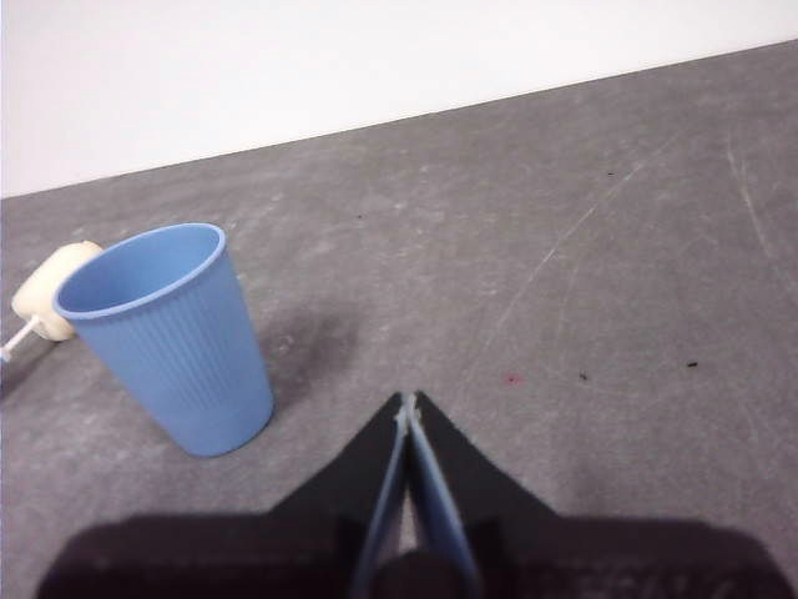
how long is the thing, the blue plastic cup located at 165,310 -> I'd say 12.2 cm.
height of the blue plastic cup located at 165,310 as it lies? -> Its top is 10.5 cm up.
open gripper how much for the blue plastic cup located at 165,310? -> The blue plastic cup located at 165,310: about 7.1 cm.
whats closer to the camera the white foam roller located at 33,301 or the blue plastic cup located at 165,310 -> The blue plastic cup sits closer.
